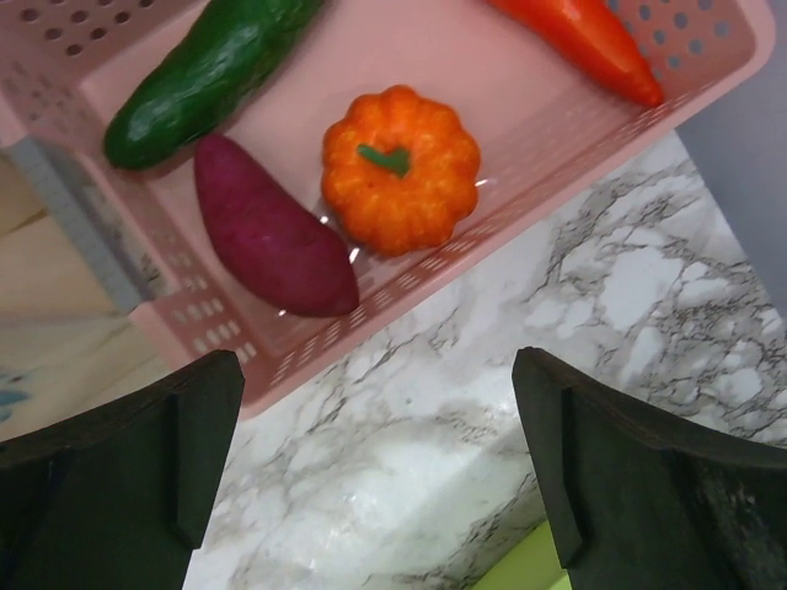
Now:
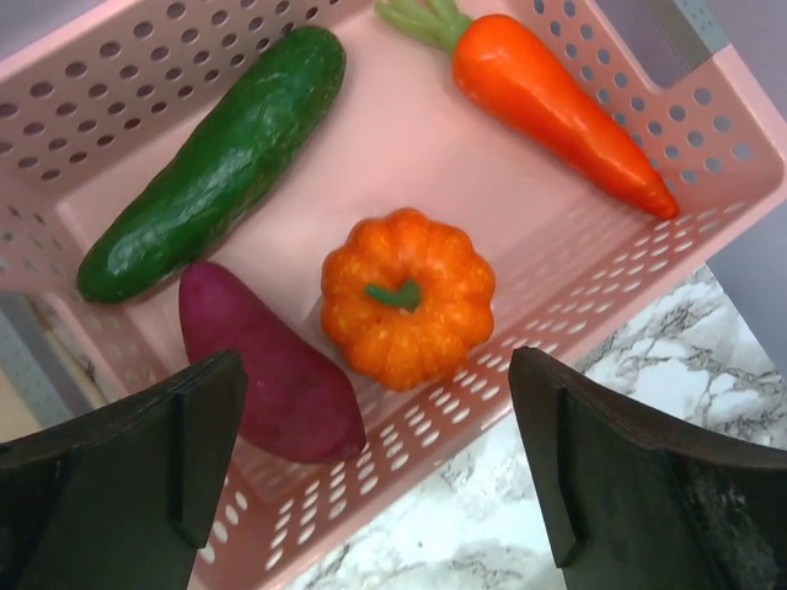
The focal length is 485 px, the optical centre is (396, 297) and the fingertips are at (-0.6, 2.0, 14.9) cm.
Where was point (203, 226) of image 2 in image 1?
[214, 97]
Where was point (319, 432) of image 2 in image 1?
[316, 283]
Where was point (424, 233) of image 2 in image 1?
[414, 105]
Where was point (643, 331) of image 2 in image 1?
[623, 219]
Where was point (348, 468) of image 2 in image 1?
[343, 322]
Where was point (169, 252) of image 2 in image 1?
[183, 120]
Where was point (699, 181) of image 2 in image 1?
[682, 66]
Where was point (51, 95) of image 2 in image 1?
out of view
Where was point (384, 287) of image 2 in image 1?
[375, 150]
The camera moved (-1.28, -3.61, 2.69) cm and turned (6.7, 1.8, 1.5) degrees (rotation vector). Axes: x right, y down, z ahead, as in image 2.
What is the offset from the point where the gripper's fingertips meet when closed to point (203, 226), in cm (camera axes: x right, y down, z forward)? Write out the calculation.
Same point in image 1: (214, 97)
Lens distortion: small
Without the rotation = (214, 97) rotated by (-6.7, -1.8, -1.5) degrees = (200, 163)
Shift in y = 163 − 226 = -63 px
Pixels from centre = 163 − 297 = -134 px
Depth = (focal length × move down − pixels from centre × move ahead) ÷ shift = (485 × (-3.61) − (-134) × 2.69) ÷ (-63) = (-1750.85 − (-360.46)) ÷ (-63) = -1390.39 ÷ (-63) = 22.1 cm
Right of the camera = (x − centre x) × depth ÷ focal length = (203 − 396) × 22.1 ÷ 485 = -8.8 cm
Down from the camera = (y − centre y) × depth ÷ focal length = (226 − 297) × 22.1 ÷ 485 = -3.2 cm
Offset = (right, down, depth) − fingertips = (-8.8, -3.2, 22.1) − (-0.6, 2.0, 14.9) = (-8.2, -5.2, 7.2) cm
Would closing now pinch that exact spot? no
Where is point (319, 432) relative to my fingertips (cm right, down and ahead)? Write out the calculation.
Same point in image 1: (316, 283)
Lens distortion: small
Without the rotation = (316, 283) rotated by (-6.7, -1.8, -1.5) degrees = (300, 342)
Shift in y = 342 − 432 = -90 px
Pixels from centre = 342 − 297 = 45 px
Depth = (focal length × move down − pixels from centre × move ahead) ÷ shift = (485 × (-3.61) − 45 × 2.69) ÷ (-90) = (-1750.85 − 121.05) ÷ (-90) = -1871.9 ÷ (-90) = 20.8 cm
Right of the camera = (x − centre x) × depth ÷ focal length = (319 − 396) × 20.8 ÷ 485 = -3.3 cm
Down from the camera = (y − centre y) × depth ÷ focal length = (432 − 297) × 20.8 ÷ 485 = 5.8 cm
Offset = (right, down, depth) − fingertips = (-3.3, 5.8, 20.8) − (-0.6, 2.0, 14.9) = (-2.7, 3.8, 5.9) cm
Would closing now pinch that exact spot? no
